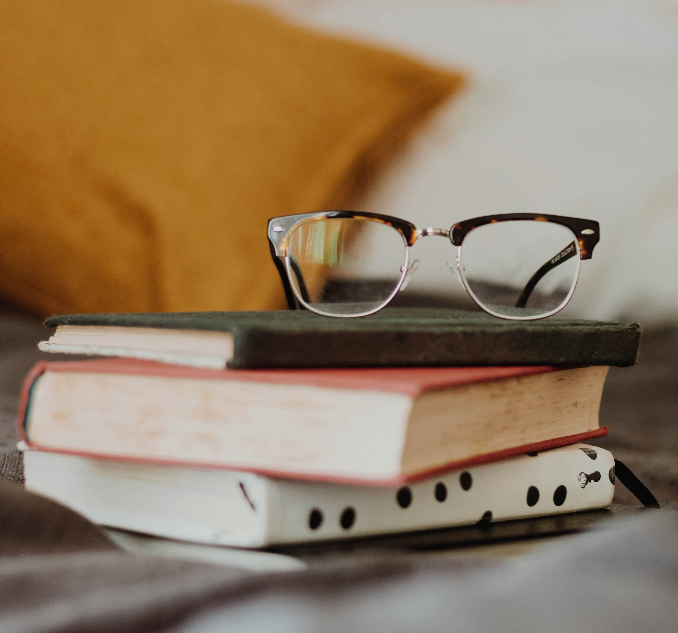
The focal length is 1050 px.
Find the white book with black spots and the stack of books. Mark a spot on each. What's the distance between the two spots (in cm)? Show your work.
White book with black spots: at (317, 500), depth: about 35.9 cm
Stack of books: at (318, 422), depth: about 35.7 cm
Difference across the image: about 2.7 cm
Depth difference = 35.9 - 35.7 = 0.2 cm
Total distance = sqrt(difference across the image^2 + depth difference^2) = sqrt(2.7^2 + 0.2^2) = 2.7 cm
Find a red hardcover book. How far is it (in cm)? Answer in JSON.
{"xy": [307, 416], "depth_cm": 35.9}
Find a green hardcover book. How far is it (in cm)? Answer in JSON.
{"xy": [345, 340], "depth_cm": 37.4}
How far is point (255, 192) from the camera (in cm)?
67.2
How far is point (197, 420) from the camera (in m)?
0.373
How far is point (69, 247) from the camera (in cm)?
63.7
